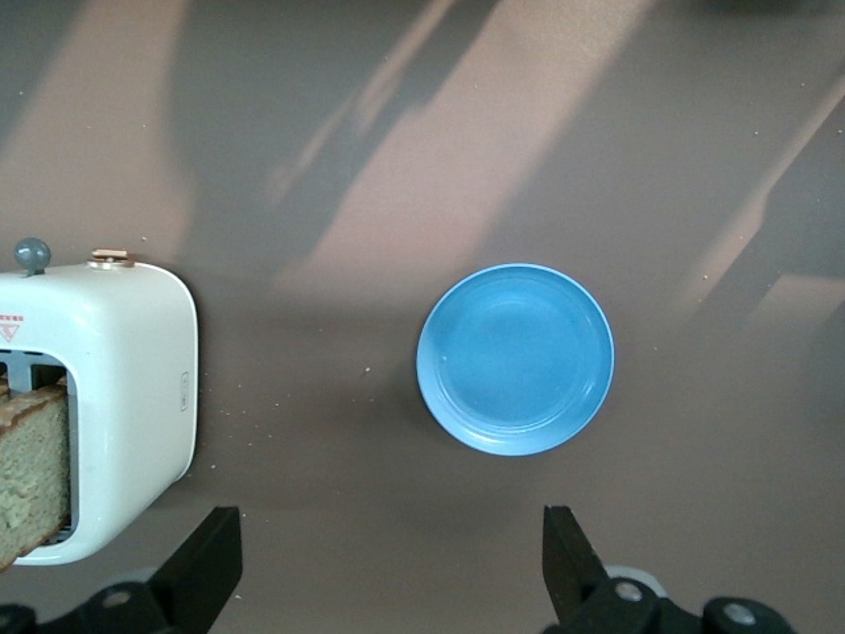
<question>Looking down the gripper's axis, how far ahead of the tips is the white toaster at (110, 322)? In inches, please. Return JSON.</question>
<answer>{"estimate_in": 8.5}</answer>
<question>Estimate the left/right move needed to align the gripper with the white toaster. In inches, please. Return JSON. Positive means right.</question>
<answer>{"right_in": -8.8}</answer>
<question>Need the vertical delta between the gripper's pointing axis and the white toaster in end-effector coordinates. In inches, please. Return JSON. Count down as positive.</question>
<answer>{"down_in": -1.7}</answer>
